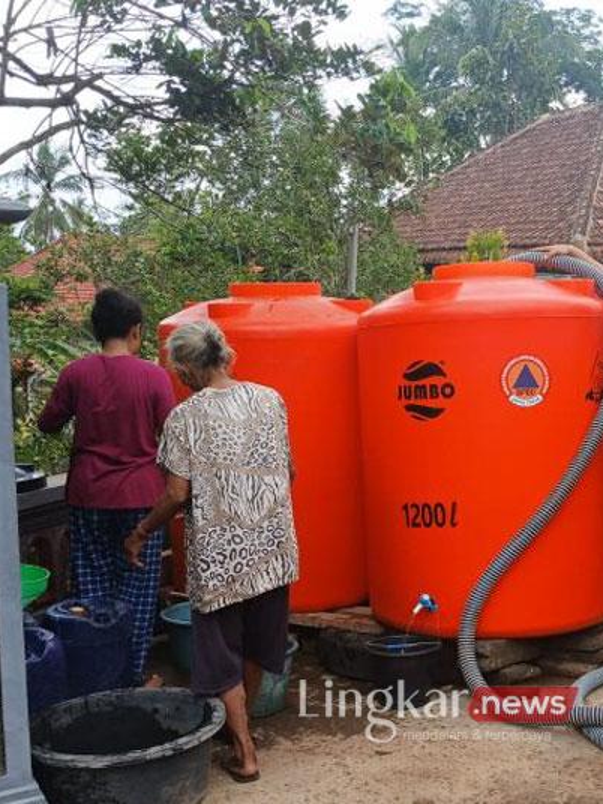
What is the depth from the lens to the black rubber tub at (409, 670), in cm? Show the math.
Edges: (368, 666), (440, 666)
Real span across the line of sight ≈ 30.9 cm
Span in the image = 440 − 368 = 72 px
Focal length ≈ 990 px
Depth = focal length × real span ÷ span in the image = 990 × 30.9 ÷ 72 = 424.9 cm
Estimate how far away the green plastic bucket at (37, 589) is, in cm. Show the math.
Edges: (24, 563), (24, 610)
Real span across the line of sight ≈ 18.6 cm
Span in the image = 610 − 563 = 47 px
Depth = focal length × real span ÷ span in the image = 990 × 18.6 ÷ 47 = 391.8 cm
